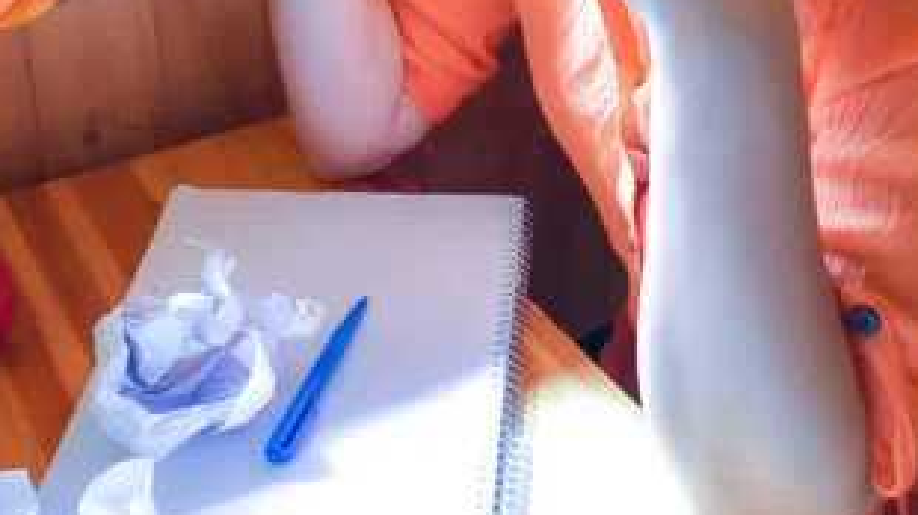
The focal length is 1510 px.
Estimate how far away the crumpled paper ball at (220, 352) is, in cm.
83.2
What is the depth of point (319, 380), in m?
0.828
